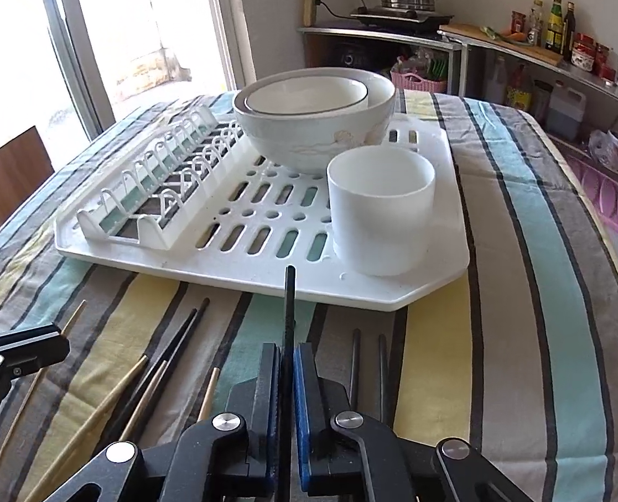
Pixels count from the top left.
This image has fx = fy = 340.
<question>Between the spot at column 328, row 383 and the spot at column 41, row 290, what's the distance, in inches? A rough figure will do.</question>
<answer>12 inches.</answer>
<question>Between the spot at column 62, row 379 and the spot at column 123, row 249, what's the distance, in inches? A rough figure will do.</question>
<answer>5 inches.</answer>
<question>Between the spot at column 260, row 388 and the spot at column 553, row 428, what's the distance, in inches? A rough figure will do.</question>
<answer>7 inches.</answer>
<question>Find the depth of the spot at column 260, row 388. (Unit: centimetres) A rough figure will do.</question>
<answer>9 centimetres.</answer>
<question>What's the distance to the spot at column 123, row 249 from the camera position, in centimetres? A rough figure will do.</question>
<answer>26 centimetres.</answer>
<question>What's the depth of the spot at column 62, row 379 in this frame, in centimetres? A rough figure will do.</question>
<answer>18 centimetres.</answer>
